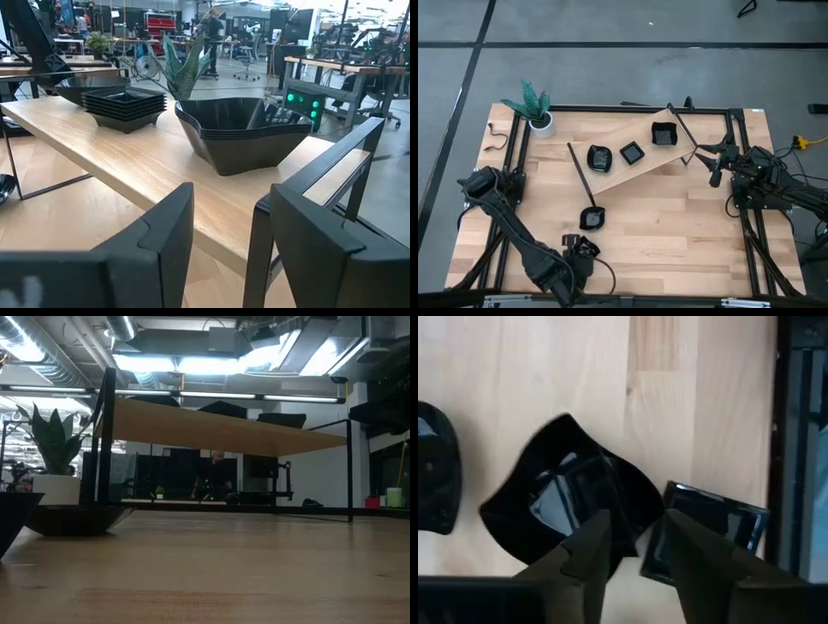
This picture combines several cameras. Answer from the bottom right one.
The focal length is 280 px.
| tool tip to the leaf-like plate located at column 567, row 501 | 7.5 cm |
